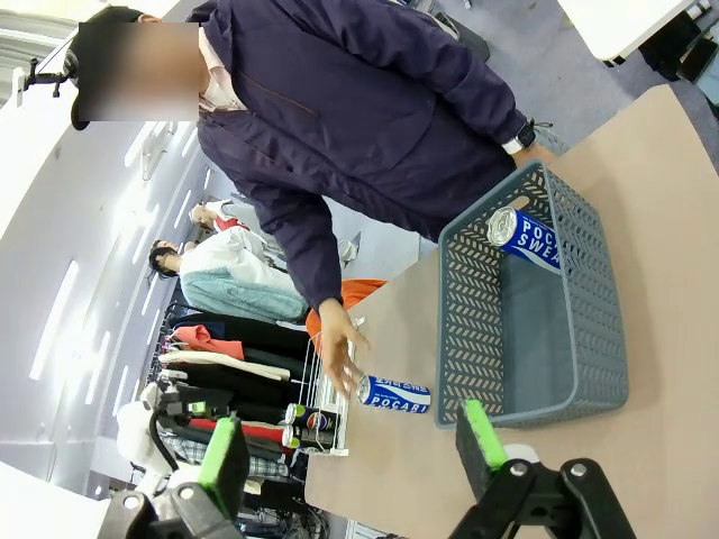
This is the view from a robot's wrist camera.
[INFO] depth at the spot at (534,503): 8.5 cm.
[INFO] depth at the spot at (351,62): 51.3 cm.
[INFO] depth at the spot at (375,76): 53.0 cm.
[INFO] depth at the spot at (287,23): 47.4 cm.
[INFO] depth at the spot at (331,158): 60.6 cm.
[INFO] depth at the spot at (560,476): 8.8 cm.
